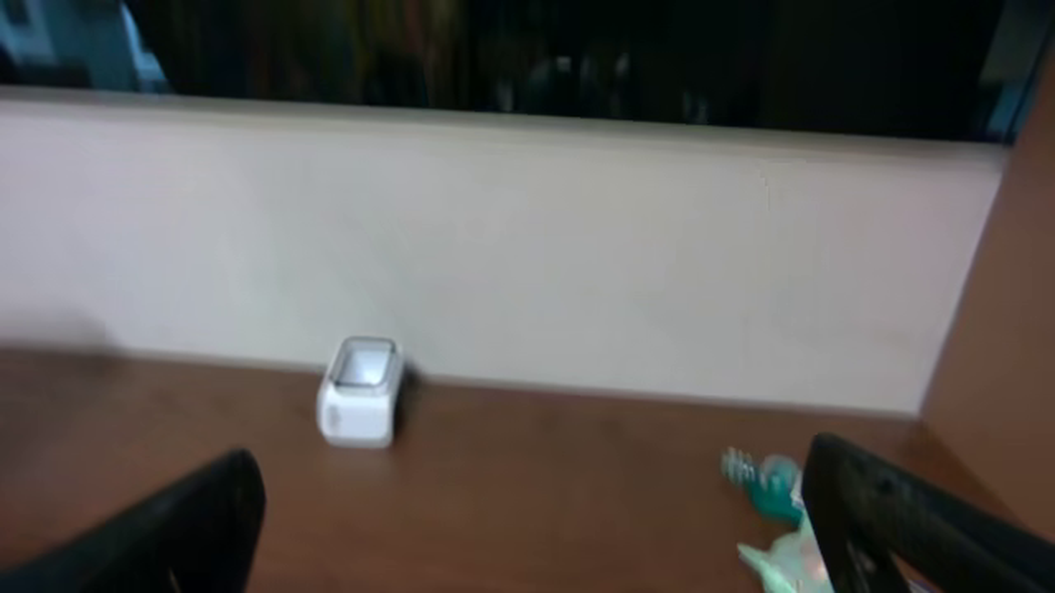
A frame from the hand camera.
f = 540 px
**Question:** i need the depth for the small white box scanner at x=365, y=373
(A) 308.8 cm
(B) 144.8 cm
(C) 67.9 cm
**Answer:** C

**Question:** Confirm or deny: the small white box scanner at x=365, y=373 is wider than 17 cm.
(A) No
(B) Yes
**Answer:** A

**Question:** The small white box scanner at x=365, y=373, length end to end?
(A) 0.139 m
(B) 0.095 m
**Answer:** A

